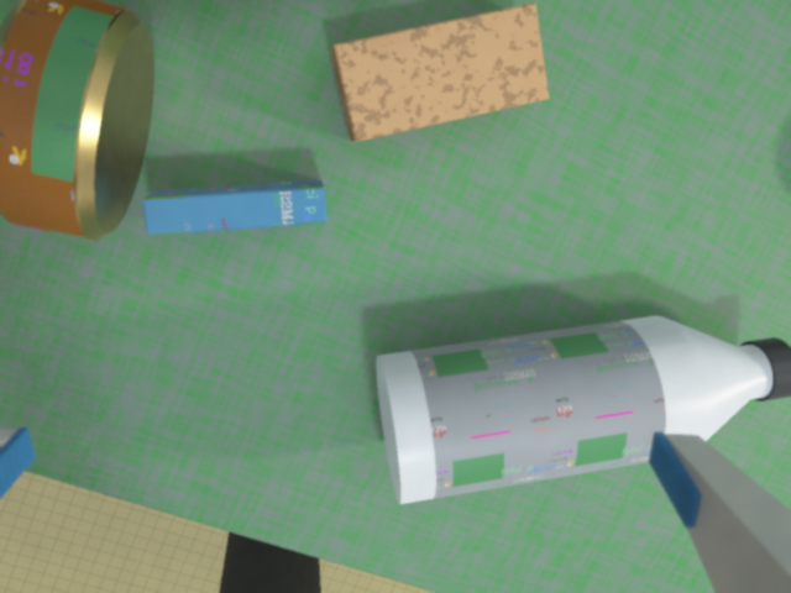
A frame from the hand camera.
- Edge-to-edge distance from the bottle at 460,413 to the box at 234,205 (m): 0.066m
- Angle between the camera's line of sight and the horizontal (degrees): 73 degrees
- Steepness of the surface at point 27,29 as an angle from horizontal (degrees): 39 degrees
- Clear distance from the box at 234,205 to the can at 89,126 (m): 0.007m
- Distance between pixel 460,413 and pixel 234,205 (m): 0.126m
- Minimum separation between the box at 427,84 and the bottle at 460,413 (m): 0.095m
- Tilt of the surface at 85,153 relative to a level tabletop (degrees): 46 degrees
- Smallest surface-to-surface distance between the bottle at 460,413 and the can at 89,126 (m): 0.122m
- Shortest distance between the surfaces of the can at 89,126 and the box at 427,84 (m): 0.070m
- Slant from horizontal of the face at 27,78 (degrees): 18 degrees
